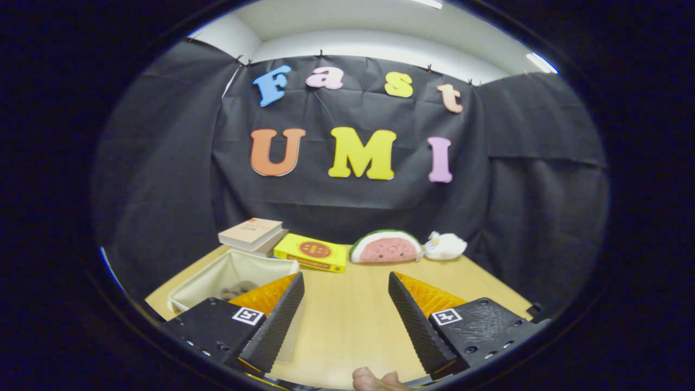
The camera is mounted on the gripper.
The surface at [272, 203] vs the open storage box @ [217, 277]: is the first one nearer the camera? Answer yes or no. no
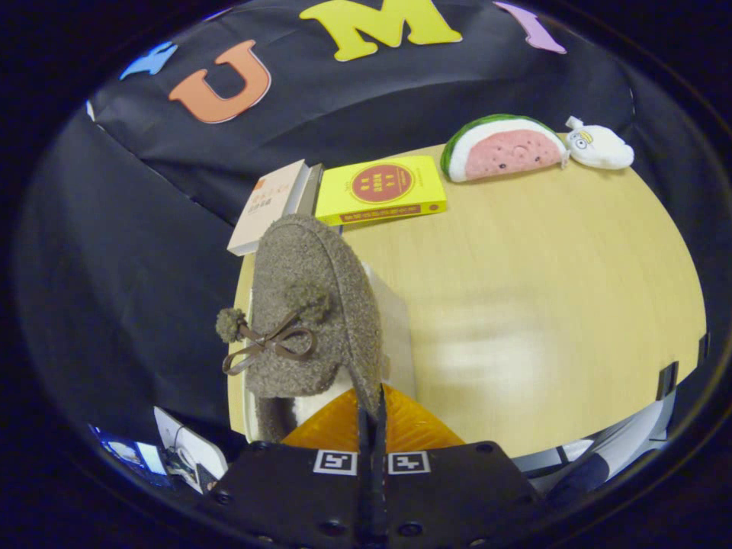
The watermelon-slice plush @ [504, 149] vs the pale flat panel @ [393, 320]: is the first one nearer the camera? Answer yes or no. no
